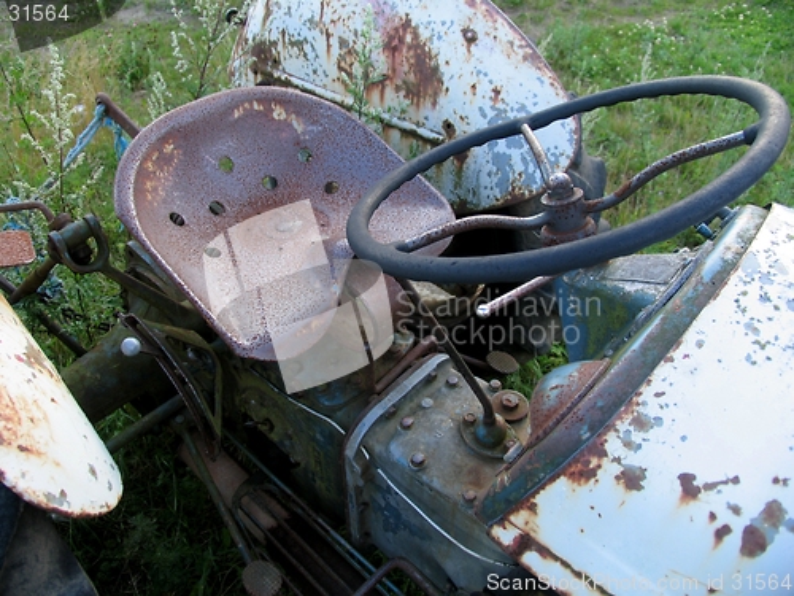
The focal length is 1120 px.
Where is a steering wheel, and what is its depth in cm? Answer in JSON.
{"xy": [589, 245], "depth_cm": 102.4}
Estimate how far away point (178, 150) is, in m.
1.416
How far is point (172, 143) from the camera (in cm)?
141.1
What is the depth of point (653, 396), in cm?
104.1
